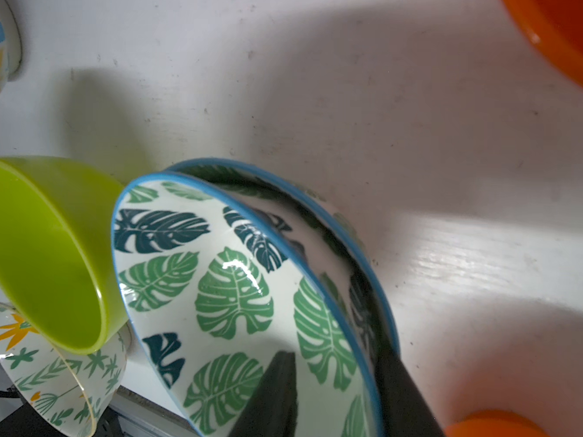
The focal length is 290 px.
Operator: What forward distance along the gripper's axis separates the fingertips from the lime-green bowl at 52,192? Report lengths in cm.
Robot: 6.0 cm.
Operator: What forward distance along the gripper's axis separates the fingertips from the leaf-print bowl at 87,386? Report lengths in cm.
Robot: 6.4 cm.
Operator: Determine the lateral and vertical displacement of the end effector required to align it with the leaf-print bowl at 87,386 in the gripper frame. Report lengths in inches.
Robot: Left by 6.7 in and down by 4.4 in.
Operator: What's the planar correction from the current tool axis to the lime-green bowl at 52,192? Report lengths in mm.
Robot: Left by 132 mm and up by 30 mm.
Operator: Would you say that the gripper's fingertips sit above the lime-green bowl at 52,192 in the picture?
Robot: No.
